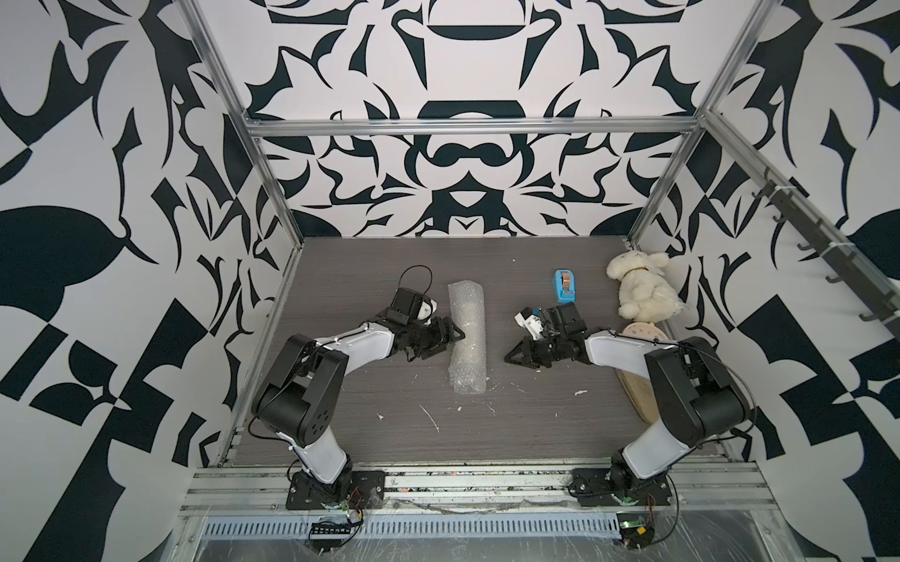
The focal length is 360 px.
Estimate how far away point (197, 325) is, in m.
0.805
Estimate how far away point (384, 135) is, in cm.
98.6
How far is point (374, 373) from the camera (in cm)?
92.2
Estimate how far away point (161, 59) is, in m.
0.685
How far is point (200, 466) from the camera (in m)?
0.794
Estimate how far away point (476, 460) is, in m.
0.798
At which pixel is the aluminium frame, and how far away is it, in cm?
(674, 513), 71.6 cm
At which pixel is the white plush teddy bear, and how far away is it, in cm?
(647, 293), 95.6 cm
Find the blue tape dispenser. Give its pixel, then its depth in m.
(566, 290), 1.058 m
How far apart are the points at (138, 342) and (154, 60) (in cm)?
53.4
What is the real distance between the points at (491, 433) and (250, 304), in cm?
74.2
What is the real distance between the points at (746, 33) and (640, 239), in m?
0.622
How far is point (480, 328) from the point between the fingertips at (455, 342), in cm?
7.8
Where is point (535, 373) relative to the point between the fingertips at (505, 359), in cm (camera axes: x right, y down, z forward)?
8.3, 4.2, 2.1
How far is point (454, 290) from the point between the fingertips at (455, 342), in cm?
15.9
